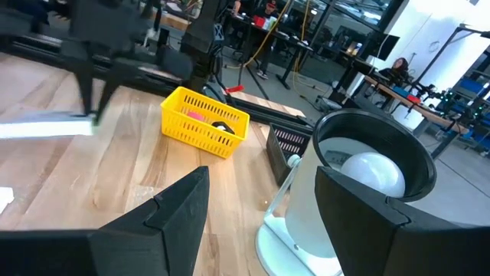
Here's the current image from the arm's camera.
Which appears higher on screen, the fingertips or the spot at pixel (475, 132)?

the spot at pixel (475, 132)

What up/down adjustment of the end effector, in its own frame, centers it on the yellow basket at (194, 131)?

3.3 in down

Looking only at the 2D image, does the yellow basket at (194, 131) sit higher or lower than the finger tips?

higher

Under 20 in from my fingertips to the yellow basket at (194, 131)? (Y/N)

Y

